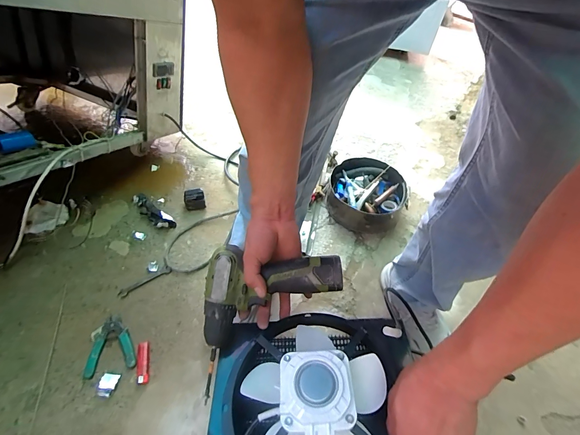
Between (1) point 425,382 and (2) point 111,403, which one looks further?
(2) point 111,403

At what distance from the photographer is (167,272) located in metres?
0.794

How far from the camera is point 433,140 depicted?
1242 mm

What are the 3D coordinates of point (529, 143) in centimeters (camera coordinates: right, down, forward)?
(27.2, -8.5, 35.3)

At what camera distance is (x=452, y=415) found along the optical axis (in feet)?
1.000

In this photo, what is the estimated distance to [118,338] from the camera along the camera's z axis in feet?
2.202

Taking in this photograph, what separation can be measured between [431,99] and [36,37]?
5.340ft

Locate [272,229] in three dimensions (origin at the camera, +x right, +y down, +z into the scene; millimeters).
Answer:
(-24, 16, 435)

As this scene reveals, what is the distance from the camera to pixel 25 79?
3.620 ft

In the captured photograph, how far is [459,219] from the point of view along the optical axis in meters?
0.484

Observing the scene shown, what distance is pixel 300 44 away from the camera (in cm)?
34.9

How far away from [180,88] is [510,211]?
0.968 m

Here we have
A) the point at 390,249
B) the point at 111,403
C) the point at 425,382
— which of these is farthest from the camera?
the point at 390,249

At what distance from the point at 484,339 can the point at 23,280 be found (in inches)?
35.75

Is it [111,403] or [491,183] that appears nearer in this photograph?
[491,183]

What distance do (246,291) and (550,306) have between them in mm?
333

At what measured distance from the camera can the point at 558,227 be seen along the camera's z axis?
0.787 ft

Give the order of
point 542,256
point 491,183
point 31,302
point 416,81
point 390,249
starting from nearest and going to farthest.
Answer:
point 542,256, point 491,183, point 31,302, point 390,249, point 416,81

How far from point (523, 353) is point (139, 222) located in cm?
89.1

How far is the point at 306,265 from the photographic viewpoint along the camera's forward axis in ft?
1.431

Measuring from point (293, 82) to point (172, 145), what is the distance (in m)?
0.888

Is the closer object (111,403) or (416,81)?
(111,403)

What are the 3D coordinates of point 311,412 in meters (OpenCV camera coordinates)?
(0.024, 0.210, 0.335)
